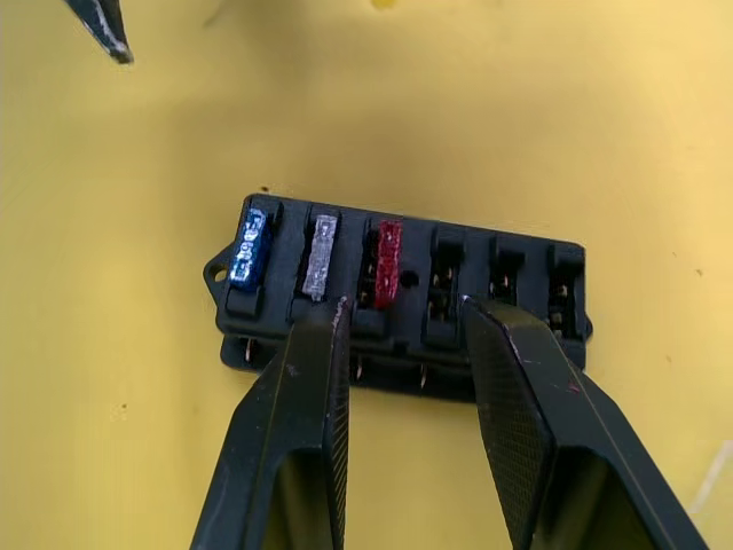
How far from the camera would you say the point at (313, 111) is?
=> 15.5 cm.
distance from camera to the point at (195, 422)?
=> 12.2 cm.
How far is the point at (124, 354) from me, looking through this camera?
=> 12.6 cm.
What's the distance from my viewpoint to the point at (293, 358)?
=> 7.1 cm.
The point at (140, 391): more than 20 cm from the lens or not?
=> Nope.
How much distance separates the camera from the point at (538, 323)?
=> 7.7 cm.
Estimate the true distance between the point at (538, 323) and the point at (118, 38).
=> 9.8 cm.
